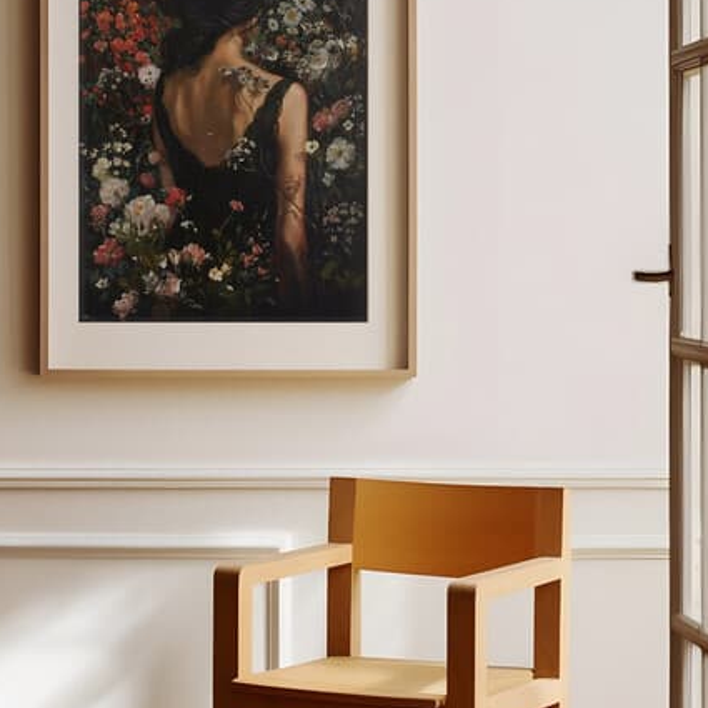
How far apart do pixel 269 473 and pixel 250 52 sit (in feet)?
2.76

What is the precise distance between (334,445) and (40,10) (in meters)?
1.04

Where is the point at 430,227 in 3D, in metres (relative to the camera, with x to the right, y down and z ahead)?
(0.15, -0.25, 3.66)

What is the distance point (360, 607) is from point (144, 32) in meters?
1.22

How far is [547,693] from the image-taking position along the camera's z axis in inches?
131

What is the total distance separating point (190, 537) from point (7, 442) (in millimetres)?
413

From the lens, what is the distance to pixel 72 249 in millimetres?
3567

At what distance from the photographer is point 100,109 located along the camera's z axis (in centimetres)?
358

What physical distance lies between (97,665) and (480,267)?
111cm

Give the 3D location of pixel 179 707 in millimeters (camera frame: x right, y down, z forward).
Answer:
(-349, 706, 3602)

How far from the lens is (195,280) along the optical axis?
360cm

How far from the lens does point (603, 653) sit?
3.67m

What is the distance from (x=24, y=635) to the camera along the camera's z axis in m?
3.58

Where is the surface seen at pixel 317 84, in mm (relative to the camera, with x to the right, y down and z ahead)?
(-74, -538, 3629)

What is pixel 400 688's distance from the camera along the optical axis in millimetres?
3115

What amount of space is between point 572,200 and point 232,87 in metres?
0.72

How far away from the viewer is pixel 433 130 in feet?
12.0

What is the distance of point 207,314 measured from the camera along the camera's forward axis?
3.60 metres
